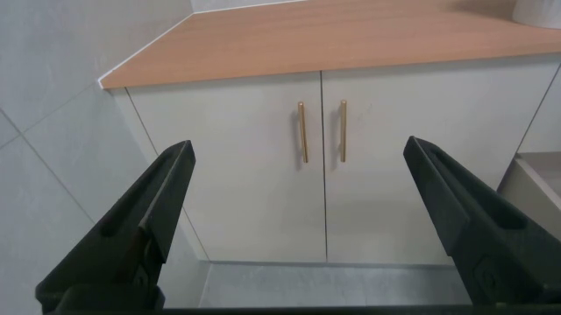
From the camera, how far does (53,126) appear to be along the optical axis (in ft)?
1.53

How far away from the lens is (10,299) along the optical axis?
0.40 m

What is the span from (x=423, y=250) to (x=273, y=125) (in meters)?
0.64

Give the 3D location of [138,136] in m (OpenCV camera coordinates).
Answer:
(-0.329, -0.058, 0.664)

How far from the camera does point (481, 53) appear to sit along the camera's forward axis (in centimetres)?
49.2

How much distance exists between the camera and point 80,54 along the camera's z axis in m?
0.52

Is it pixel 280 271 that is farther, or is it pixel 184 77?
pixel 280 271

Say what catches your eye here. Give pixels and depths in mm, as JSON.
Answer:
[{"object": "cabinet doors", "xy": [323, 167], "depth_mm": 684}]

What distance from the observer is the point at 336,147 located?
0.64 m

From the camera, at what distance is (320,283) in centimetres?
99.9

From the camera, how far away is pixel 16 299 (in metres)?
0.41

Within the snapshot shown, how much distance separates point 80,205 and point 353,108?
55.6 centimetres

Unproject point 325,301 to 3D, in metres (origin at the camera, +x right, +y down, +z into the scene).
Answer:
(0.157, 0.467, 0.934)

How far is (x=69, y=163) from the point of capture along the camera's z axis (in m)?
0.50

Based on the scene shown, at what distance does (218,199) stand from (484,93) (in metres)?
0.66

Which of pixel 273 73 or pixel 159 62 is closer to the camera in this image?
pixel 273 73

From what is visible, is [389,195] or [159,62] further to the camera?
[389,195]

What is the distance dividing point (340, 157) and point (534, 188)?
1.305ft
